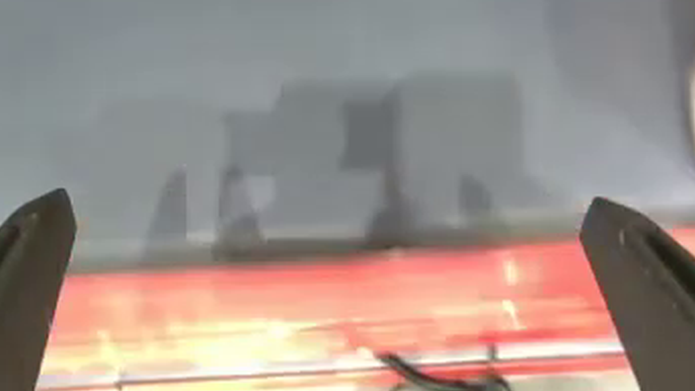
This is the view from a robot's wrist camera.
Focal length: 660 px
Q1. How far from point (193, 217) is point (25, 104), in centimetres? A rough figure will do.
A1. 8 cm.

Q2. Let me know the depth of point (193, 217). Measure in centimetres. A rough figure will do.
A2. 24 cm.

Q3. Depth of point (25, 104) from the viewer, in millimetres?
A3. 253 mm.

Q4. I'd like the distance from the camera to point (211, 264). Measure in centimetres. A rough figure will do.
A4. 24 cm.

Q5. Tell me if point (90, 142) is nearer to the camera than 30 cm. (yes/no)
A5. Yes.

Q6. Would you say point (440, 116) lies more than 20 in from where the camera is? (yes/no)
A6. No.

